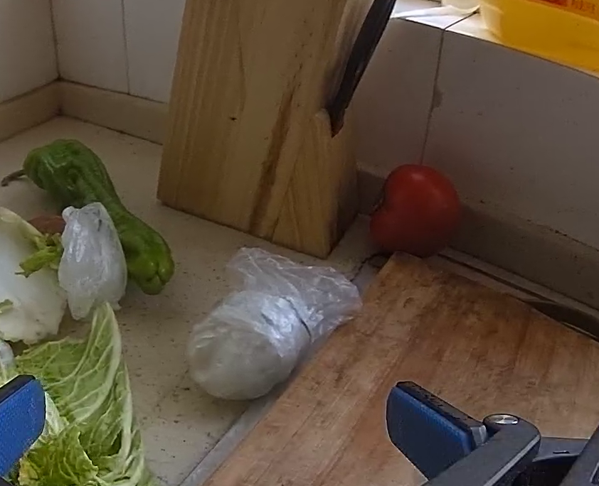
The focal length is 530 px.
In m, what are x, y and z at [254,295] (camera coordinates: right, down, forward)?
(-0.024, 0.028, 0.286)

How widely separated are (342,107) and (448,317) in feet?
0.507

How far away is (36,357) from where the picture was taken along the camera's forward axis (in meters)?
0.260

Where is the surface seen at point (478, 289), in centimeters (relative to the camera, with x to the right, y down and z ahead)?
(12.3, 3.0, 34.8)

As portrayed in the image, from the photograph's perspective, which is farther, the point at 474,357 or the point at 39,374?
the point at 474,357

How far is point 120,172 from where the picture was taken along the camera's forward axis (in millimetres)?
488

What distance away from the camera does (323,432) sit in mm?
249

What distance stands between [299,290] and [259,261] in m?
0.031

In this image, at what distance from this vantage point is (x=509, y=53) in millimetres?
343

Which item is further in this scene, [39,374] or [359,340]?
[359,340]

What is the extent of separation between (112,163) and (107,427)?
0.331 meters

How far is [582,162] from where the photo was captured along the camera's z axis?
34.9 cm

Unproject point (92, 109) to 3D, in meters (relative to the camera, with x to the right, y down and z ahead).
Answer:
(-0.236, -0.158, 0.573)

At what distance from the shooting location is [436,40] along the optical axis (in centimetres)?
36.6

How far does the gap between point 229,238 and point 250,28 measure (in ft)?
0.540

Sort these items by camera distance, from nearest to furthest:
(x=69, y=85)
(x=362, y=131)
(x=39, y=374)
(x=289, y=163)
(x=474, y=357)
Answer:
(x=39, y=374)
(x=474, y=357)
(x=289, y=163)
(x=362, y=131)
(x=69, y=85)

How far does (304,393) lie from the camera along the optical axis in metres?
0.267

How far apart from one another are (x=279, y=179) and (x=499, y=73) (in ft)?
0.590

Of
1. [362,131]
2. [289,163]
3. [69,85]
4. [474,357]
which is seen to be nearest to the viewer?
[474,357]

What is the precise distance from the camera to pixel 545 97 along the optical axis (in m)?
0.344

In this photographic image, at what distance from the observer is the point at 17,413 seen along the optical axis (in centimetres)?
10.2

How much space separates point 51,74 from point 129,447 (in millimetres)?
520

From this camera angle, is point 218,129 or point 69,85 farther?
point 69,85
